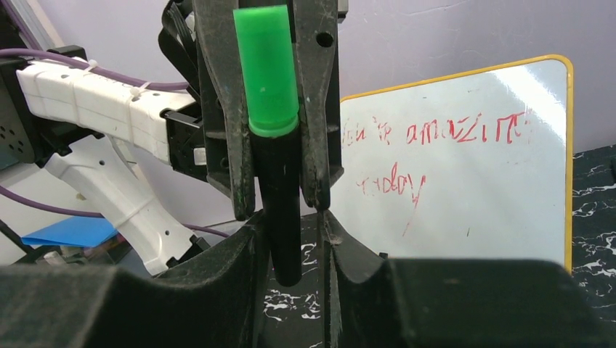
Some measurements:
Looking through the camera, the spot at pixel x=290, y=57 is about 8.9 cm away.
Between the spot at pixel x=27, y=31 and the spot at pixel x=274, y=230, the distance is 73.7 cm.
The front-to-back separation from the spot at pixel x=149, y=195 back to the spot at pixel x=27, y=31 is 15.0 cm.
